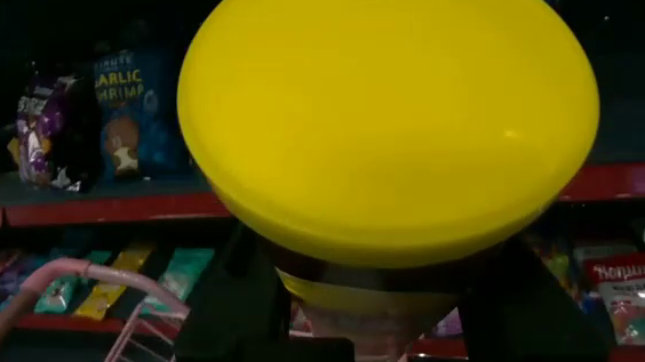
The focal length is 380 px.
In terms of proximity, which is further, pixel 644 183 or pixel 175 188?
pixel 175 188

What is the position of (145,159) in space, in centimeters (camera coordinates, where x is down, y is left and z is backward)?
(-3.7, 29.4, -63.2)

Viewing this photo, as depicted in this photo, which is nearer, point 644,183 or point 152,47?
point 644,183

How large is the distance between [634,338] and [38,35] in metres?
1.33

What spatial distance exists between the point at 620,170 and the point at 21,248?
161.3cm

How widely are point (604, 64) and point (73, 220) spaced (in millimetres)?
949

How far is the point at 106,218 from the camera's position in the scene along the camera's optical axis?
667mm

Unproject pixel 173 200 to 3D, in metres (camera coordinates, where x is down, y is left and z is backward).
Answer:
(0.031, 0.235, -0.600)

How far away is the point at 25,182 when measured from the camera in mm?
833

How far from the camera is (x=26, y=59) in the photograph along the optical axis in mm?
908

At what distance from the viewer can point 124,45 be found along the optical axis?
0.68 metres

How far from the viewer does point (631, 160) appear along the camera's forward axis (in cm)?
36.5

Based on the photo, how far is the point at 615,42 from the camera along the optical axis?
0.57 m

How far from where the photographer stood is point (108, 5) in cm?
75.5

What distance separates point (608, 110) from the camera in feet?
1.49

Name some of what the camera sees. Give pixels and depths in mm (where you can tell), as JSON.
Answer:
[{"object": "yellow lid", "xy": [388, 103]}, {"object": "pink cart", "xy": [103, 273], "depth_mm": 585}]

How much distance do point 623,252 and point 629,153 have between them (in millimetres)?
454

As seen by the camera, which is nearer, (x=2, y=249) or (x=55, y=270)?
(x=55, y=270)
